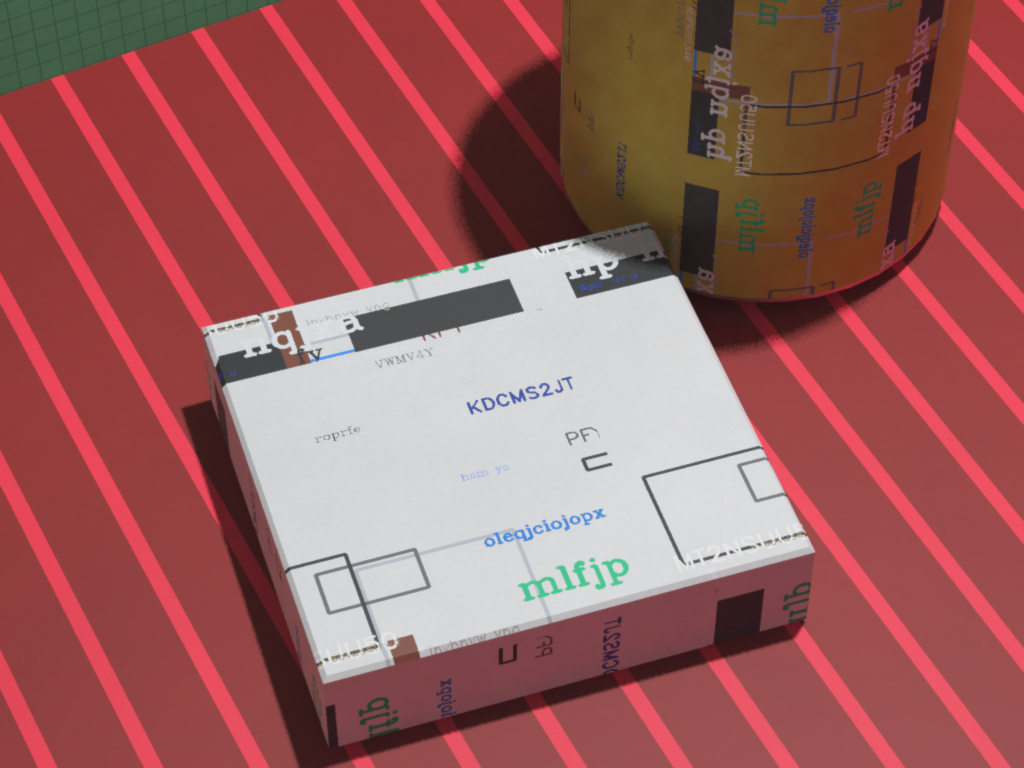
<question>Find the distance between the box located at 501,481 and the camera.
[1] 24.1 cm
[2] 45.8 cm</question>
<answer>2</answer>
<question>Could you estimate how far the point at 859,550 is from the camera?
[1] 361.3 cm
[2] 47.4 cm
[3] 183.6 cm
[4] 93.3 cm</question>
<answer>2</answer>
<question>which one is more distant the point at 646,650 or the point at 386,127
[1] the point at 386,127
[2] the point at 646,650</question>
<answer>1</answer>
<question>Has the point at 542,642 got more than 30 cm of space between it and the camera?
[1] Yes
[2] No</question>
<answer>1</answer>
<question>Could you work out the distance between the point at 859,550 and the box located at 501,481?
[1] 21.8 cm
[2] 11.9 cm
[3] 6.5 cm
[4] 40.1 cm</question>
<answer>3</answer>
